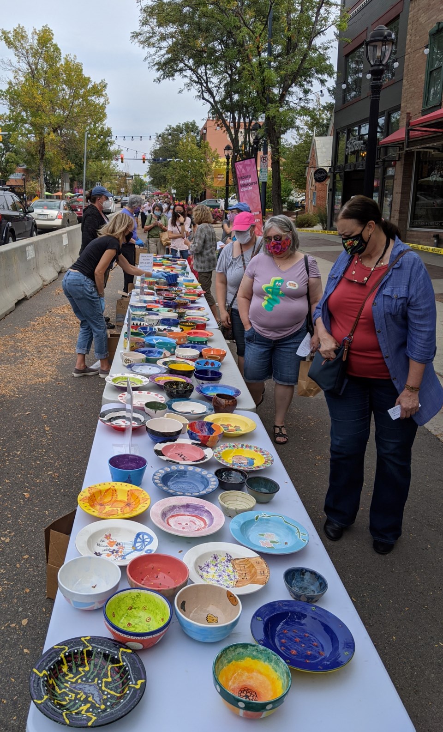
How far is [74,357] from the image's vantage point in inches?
283

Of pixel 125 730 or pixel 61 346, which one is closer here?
pixel 125 730

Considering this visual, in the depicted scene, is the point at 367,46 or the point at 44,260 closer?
the point at 367,46

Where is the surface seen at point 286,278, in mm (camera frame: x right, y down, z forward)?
(501, -673, 4012)

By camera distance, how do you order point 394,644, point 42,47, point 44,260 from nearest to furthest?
1. point 394,644
2. point 44,260
3. point 42,47

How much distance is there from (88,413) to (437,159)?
1536 centimetres

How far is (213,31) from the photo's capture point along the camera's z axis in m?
20.6

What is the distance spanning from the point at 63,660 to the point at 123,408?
1731mm

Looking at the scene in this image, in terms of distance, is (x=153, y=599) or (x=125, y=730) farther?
(x=153, y=599)

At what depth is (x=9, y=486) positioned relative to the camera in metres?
3.82

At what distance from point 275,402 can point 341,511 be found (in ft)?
4.86

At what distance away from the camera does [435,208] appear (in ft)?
54.1

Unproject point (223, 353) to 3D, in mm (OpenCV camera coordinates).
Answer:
(17, -99, 4156)

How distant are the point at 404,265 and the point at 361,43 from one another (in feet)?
76.6

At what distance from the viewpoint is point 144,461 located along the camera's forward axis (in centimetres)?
231

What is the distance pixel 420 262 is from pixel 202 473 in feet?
5.03

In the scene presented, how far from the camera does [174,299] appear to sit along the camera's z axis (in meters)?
6.41

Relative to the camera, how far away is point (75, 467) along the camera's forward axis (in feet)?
13.6

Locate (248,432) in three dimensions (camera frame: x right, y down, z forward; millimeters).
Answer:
(142, 355, 2793)

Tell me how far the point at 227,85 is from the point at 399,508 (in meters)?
23.1

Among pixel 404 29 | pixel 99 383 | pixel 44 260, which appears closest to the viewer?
pixel 99 383

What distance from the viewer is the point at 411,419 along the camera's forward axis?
9.46 ft

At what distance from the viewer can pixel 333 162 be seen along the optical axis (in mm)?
26109
